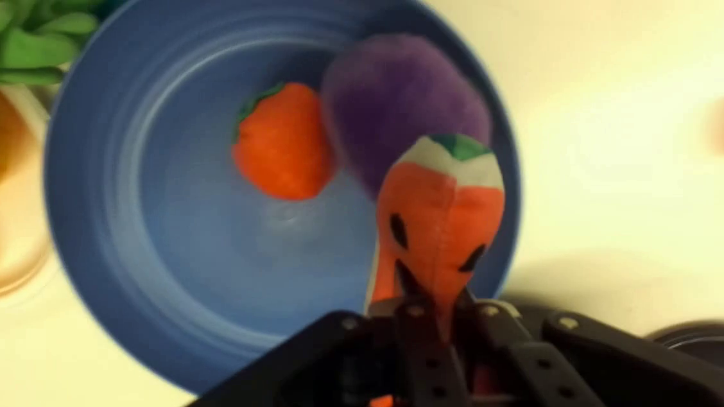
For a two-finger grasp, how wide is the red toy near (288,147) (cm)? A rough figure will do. 5cm.
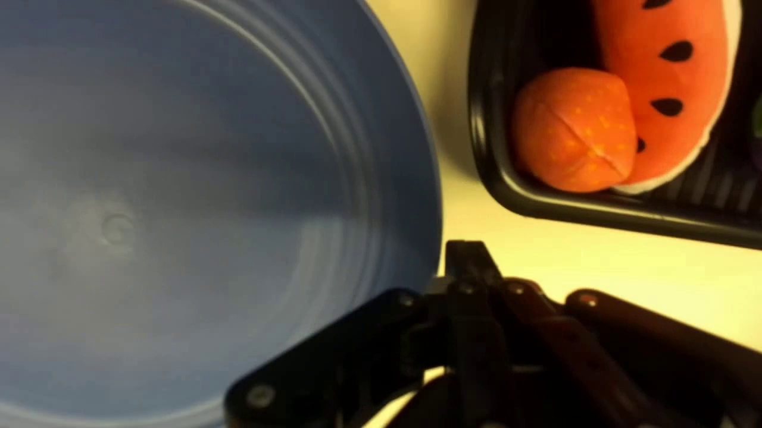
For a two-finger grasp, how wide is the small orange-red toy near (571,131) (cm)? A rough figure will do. 5cm.
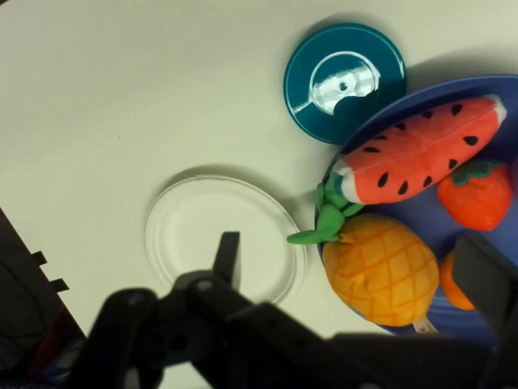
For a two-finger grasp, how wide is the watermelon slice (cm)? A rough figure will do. 5cm.
